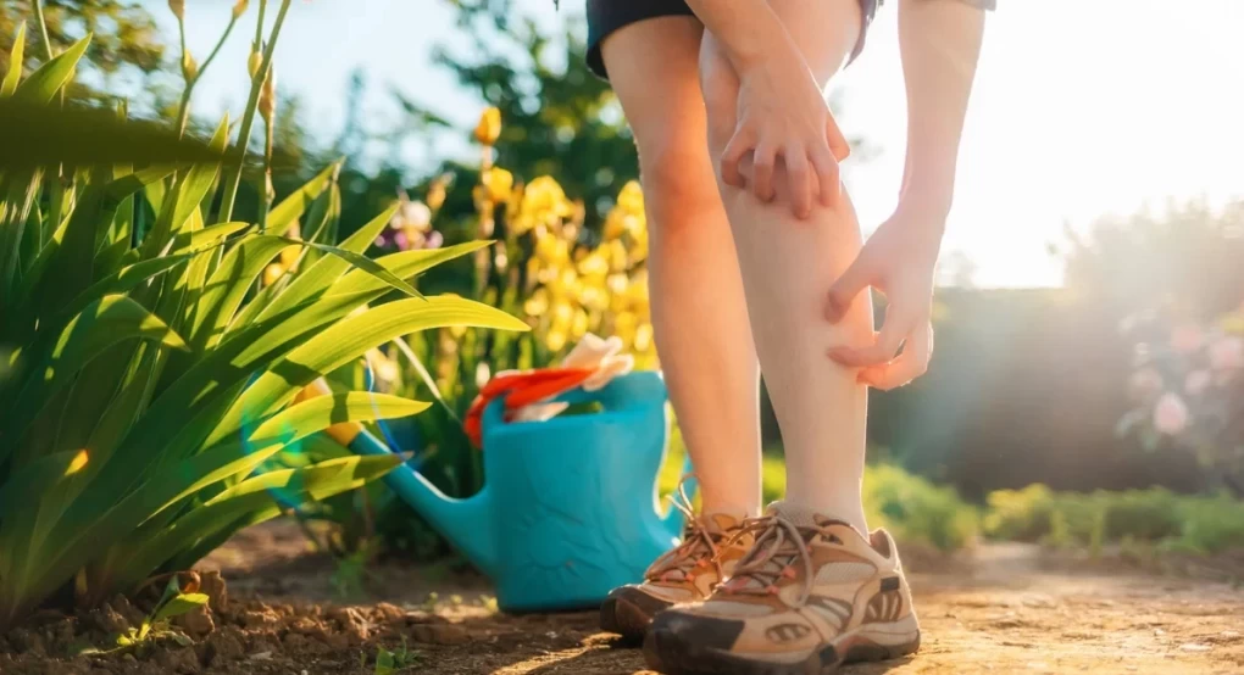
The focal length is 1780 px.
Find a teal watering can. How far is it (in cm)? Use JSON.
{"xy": [559, 498], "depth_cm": 213.6}
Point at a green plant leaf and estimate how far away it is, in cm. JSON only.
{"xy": [357, 346], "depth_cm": 170.3}
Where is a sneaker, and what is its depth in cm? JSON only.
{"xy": [677, 575], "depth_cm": 178.3}
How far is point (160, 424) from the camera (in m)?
1.622
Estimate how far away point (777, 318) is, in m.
1.554
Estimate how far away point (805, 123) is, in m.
1.529
